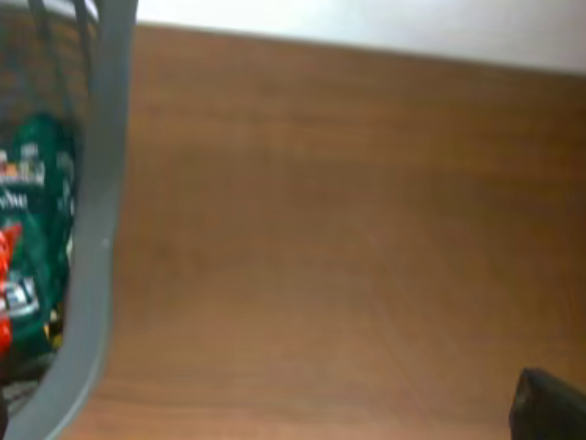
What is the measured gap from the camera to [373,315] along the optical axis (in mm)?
531

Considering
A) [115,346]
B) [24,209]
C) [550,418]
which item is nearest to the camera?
[550,418]

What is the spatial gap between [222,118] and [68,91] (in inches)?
7.21

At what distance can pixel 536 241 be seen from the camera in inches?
23.45

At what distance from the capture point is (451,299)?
554 millimetres

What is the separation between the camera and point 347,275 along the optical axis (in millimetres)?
538

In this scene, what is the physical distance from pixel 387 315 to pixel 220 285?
0.17m

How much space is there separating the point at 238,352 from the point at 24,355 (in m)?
0.19

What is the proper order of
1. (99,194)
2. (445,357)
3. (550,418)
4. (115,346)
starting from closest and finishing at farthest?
1. (550,418)
2. (99,194)
3. (115,346)
4. (445,357)

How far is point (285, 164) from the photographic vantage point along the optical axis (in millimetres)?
559

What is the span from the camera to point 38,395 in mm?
206

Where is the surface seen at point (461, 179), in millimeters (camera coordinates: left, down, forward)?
(-192, -47, 599)

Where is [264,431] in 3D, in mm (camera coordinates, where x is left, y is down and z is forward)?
(27, 196, 478)

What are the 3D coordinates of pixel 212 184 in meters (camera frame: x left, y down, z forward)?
(0.085, -0.038, 0.536)

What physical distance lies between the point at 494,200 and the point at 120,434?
466 mm

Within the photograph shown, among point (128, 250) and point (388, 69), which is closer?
point (128, 250)

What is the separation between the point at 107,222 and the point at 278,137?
360 millimetres

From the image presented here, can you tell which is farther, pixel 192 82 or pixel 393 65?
pixel 393 65

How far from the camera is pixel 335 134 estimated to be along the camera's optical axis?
0.58m

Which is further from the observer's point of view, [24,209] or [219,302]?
[219,302]

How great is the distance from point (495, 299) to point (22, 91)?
20.04 inches

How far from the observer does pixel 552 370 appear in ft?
1.82

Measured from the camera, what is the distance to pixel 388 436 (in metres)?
0.50
